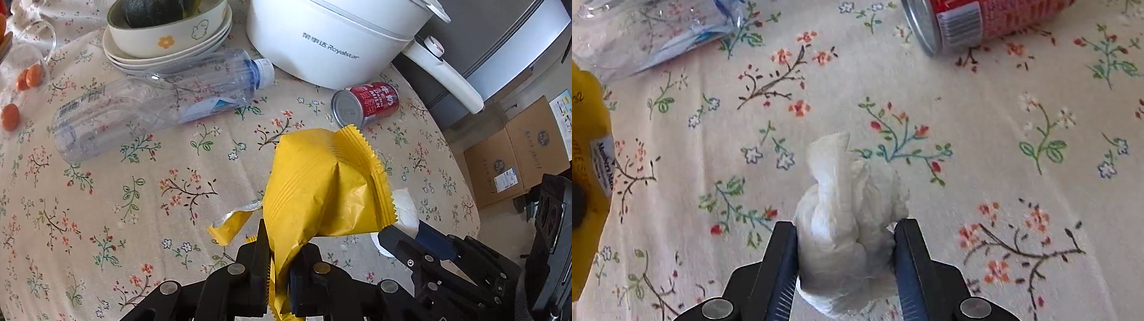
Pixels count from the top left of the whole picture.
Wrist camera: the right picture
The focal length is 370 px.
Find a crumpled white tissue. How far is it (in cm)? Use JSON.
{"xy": [846, 208], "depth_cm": 10.1}
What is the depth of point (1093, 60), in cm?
18.2
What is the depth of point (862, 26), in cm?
23.0
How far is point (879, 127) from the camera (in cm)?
19.5
